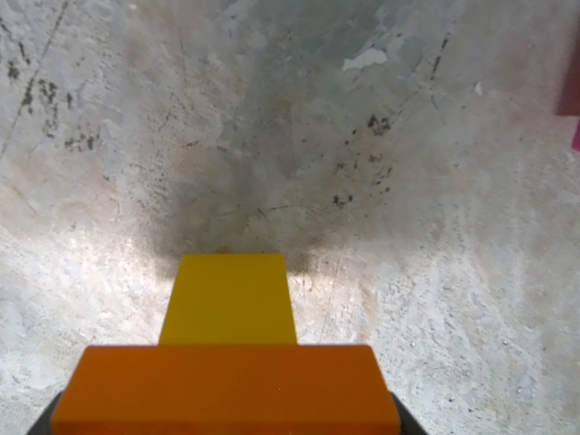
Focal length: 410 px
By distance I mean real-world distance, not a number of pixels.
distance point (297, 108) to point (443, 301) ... 0.077 meters
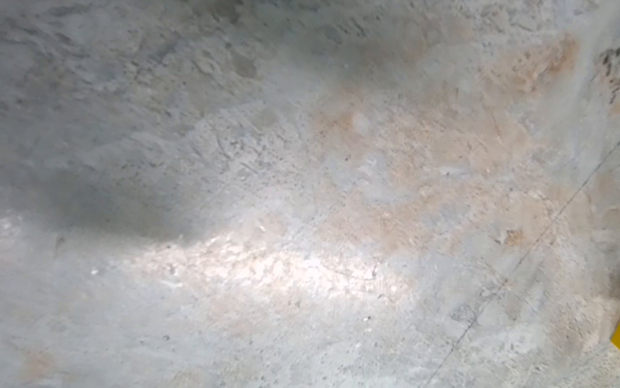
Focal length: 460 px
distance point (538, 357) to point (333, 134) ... 0.143 meters
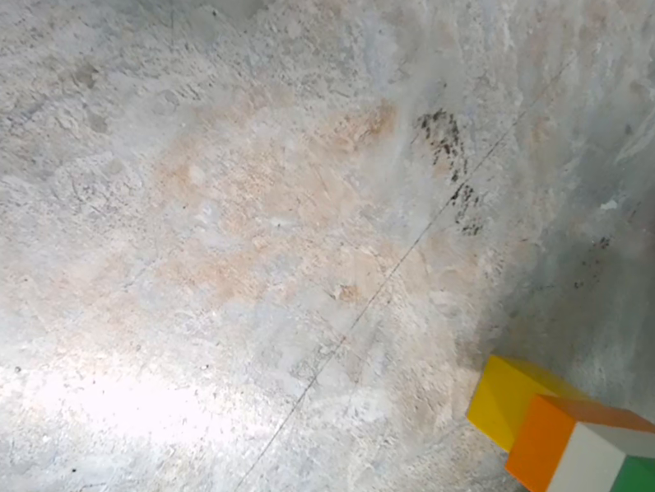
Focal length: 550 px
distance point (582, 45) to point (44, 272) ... 0.227 meters
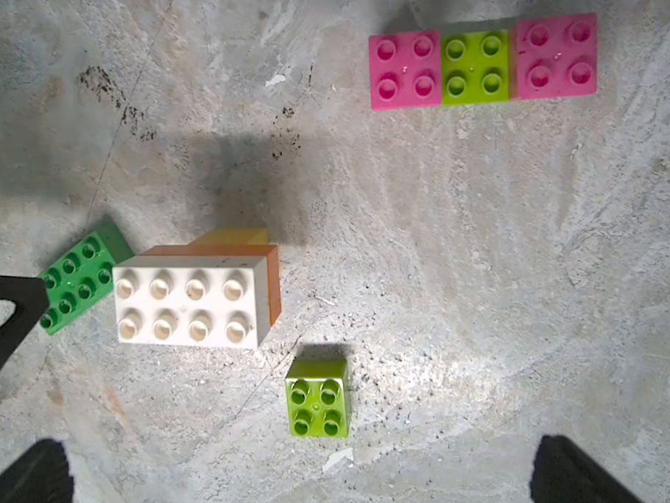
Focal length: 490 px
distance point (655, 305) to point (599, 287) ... 0.026 meters
